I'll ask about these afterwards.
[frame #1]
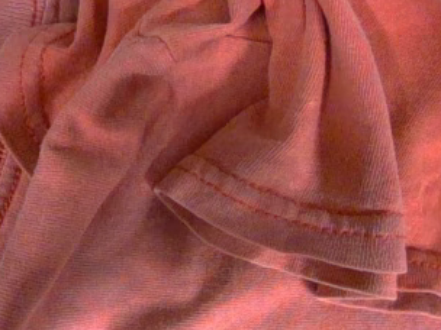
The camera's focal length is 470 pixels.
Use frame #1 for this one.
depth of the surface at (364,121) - 0.129 m
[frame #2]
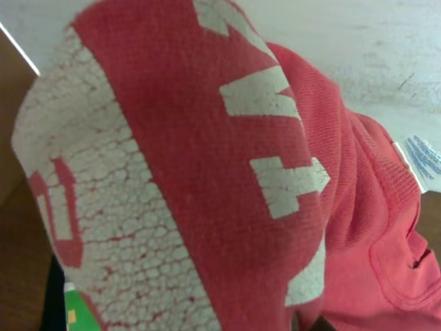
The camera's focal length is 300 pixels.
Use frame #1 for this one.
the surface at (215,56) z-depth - 0.137 m
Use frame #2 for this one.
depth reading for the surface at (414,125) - 0.264 m
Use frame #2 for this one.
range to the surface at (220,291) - 0.062 m
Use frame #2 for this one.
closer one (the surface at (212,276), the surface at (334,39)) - the surface at (212,276)
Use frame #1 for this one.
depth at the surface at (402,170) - 0.150 m
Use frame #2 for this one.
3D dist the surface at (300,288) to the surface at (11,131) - 0.429 m
